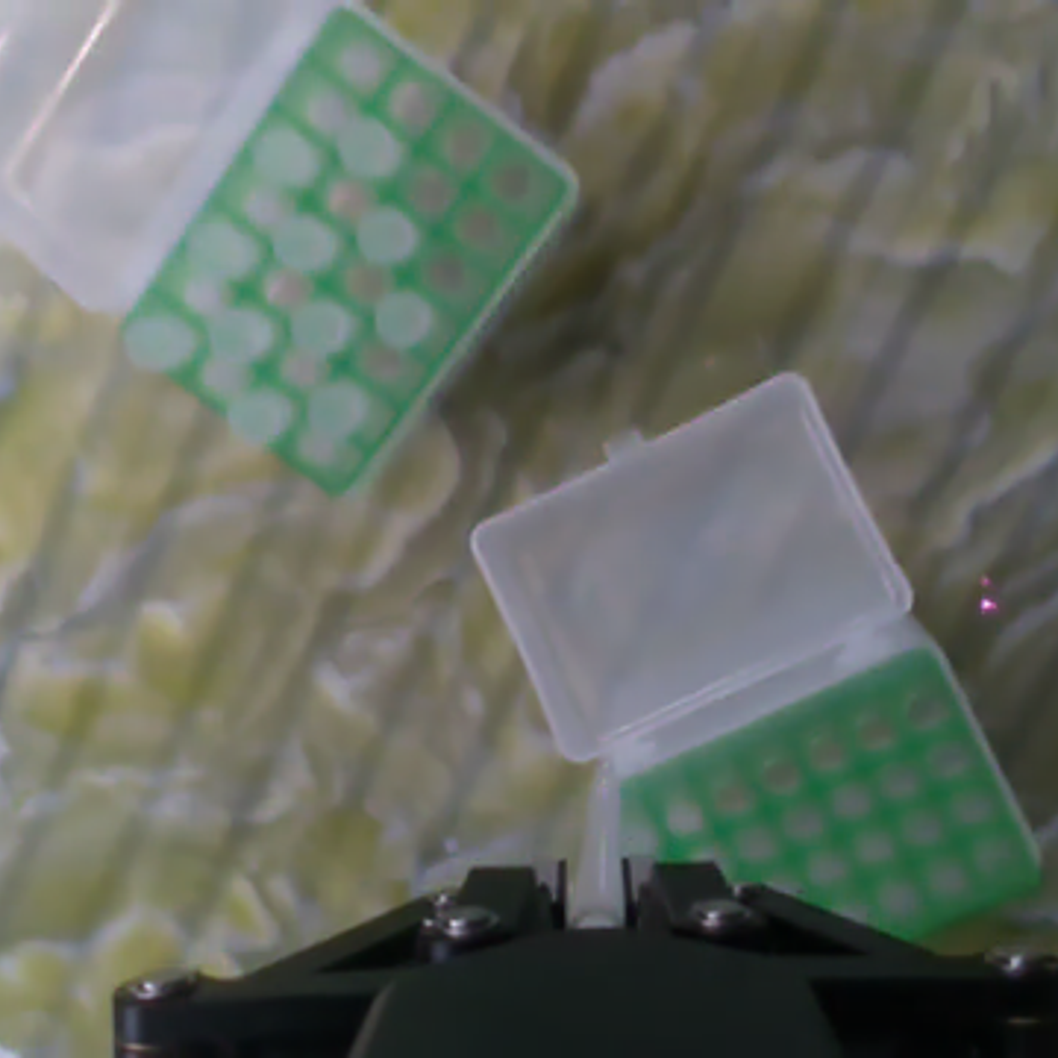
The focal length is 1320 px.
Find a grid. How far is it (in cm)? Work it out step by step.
Location: (383, 216)
Opposite edges: (232, 426), (465, 91)
Apparent size = sqrt((465 - 232)**2 + (426 - 91)**2) = 408 px
Physical size ~ 12.2 cm
Distance = focal length * physical size / apparent size = 1320 * 12.2 / 408 = 39.5 cm
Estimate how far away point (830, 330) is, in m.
0.526
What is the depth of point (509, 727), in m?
0.568
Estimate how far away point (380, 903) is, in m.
0.588
